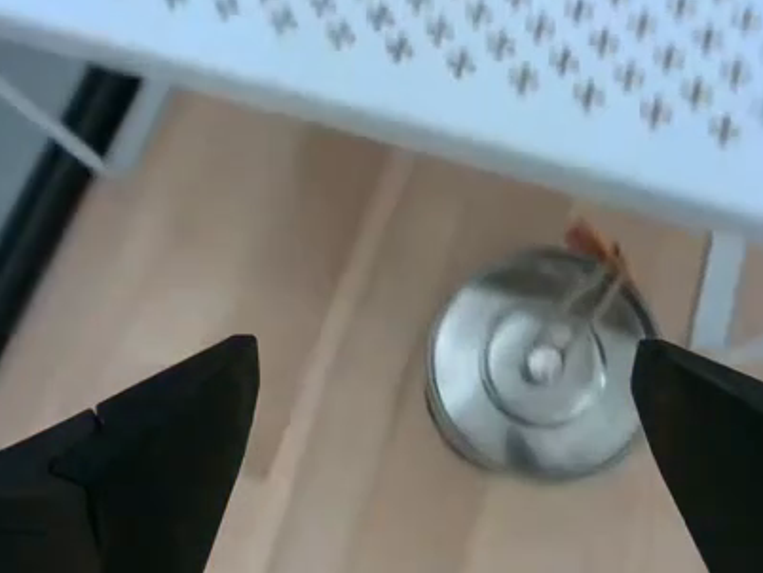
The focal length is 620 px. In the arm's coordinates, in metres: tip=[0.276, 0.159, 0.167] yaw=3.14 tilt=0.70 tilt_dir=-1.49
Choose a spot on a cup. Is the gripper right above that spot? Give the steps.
Cup: pixel (545, 365)
Spot straight below the gripper: (440, 415)
Gap right in the picture ≈ 0.035 m
Gap up in the picture ≈ 0.015 m
Picture right, in the arm's axes = (cos(yaw), sin(yaw)) = (cos(3.14), sin(3.14)) = (-1.000, 0.002)
Picture up, in the arm's axes = (-sin(yaw), cos(yaw)) = (-0.002, -1.000)
Move = gap right * picture right + gap up * picture up = 0.035 * (-1.000, 0.002) + 0.015 * (-0.002, -1.000) = (-0.035, -0.015) m
New position = tip + move = (0.276, 0.159) + (-0.035, -0.015) = (0.241, 0.144) m
Length of the move = sqrt((-0.035)^2 + (-0.015)^2) = 0.038 m
Lined up (within 0.02 m)? 0.038 >= 0.02, so no
